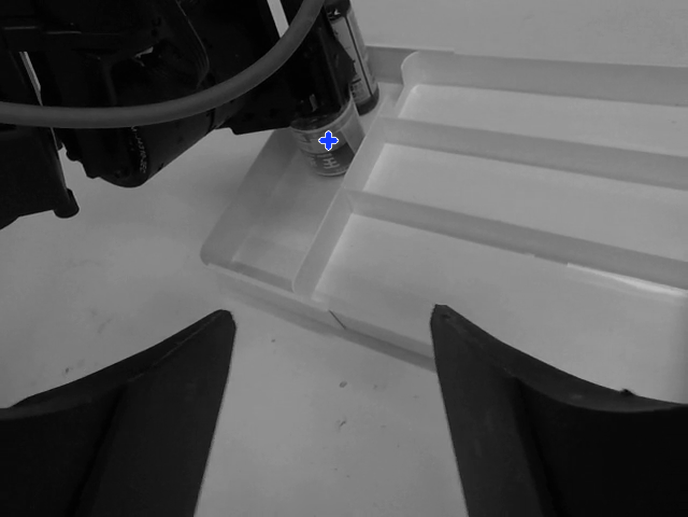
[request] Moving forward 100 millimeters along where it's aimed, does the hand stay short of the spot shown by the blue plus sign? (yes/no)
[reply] Yes.
